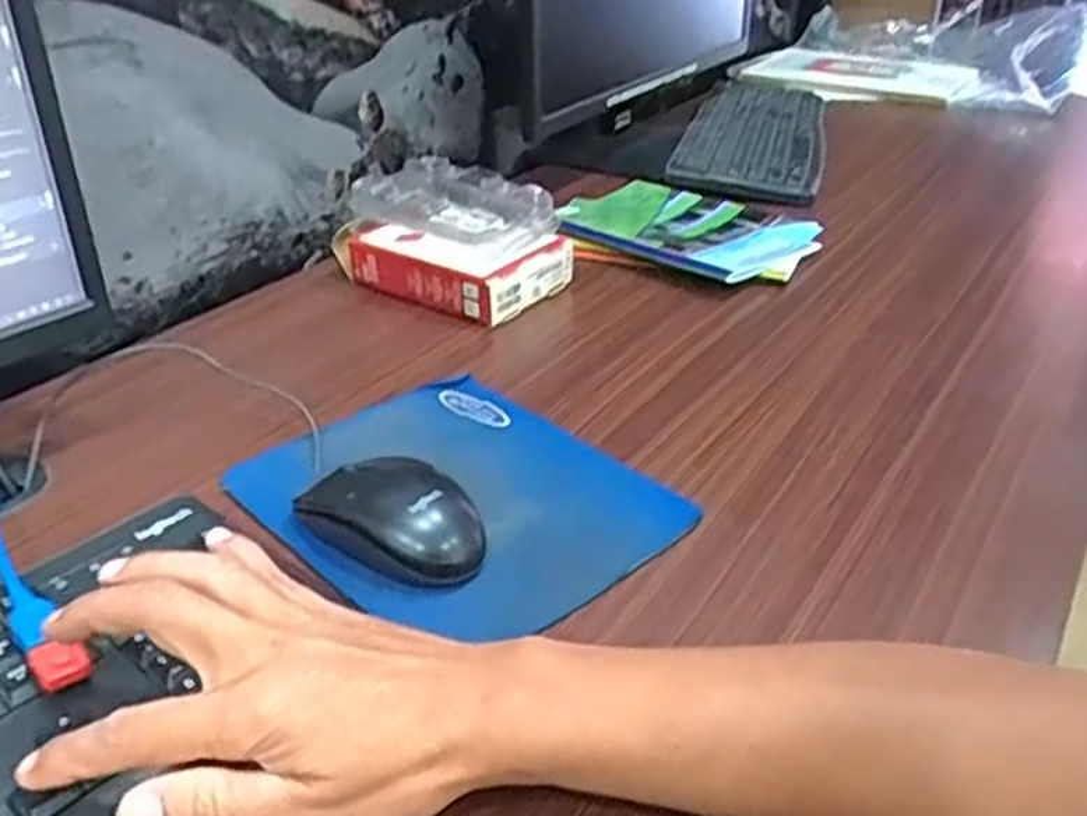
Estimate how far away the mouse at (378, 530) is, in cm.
47.6
